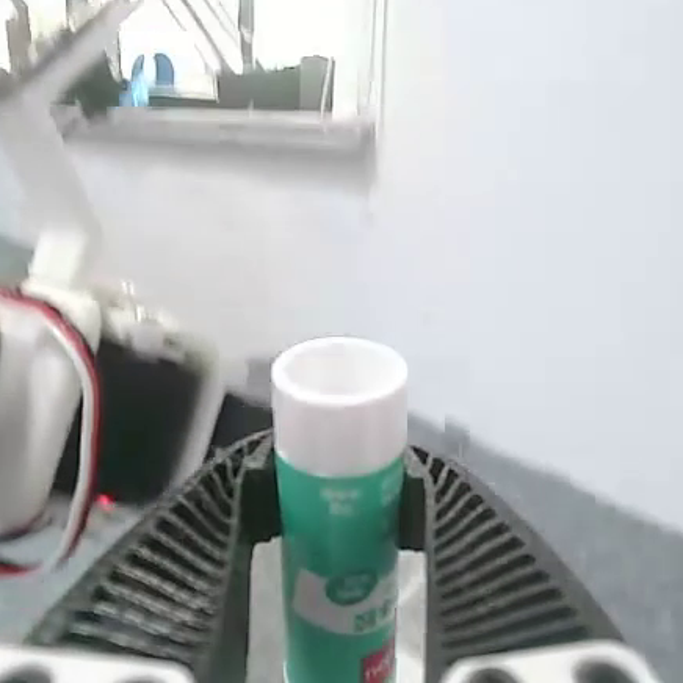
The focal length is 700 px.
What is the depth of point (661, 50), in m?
0.496
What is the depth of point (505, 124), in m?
0.590
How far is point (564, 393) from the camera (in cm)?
51.5
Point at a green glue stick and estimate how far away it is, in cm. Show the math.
Position in the image: (337, 478)
Edge pixels: (279, 509), (400, 509)
Size in the image = 400 - 279 = 121 px
Real size ≈ 1.9 cm
Distance from the camera = focal length * real size / size in the image = 700 * 1.9 / 121 = 11.0 cm
